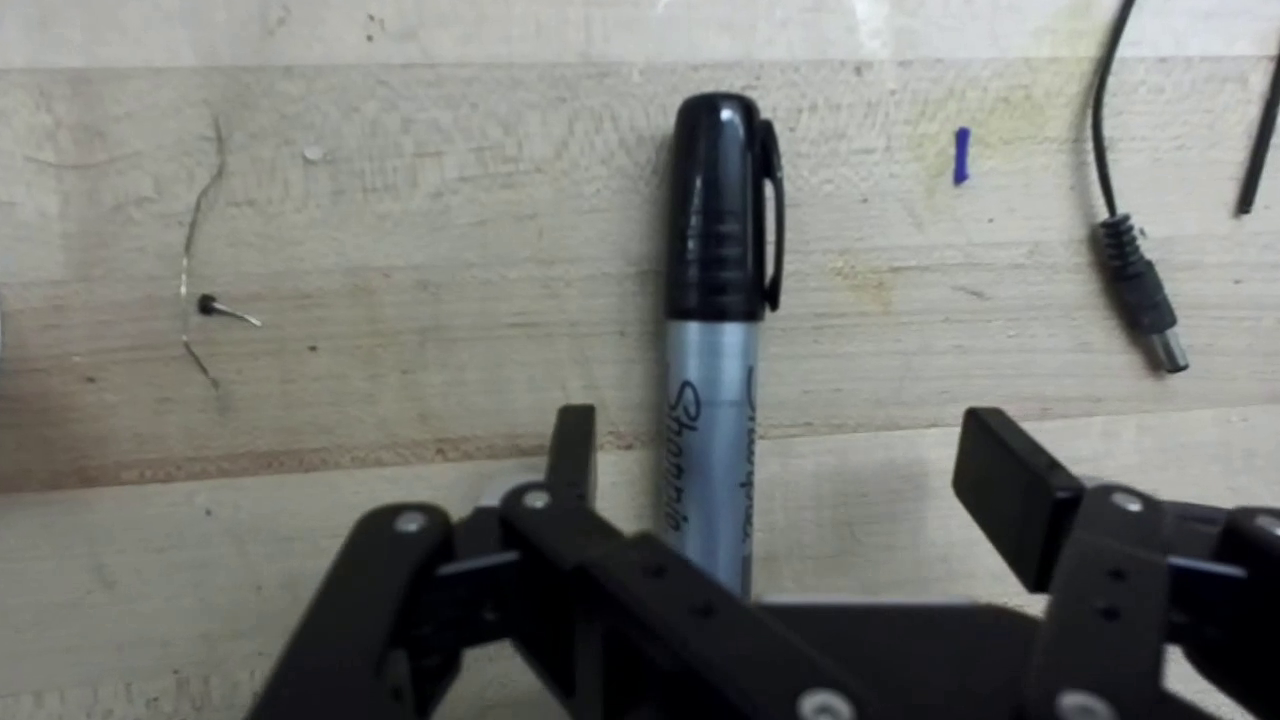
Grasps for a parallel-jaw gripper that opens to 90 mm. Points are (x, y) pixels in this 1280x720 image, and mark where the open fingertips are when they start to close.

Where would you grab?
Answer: [[613, 338], [805, 343]]

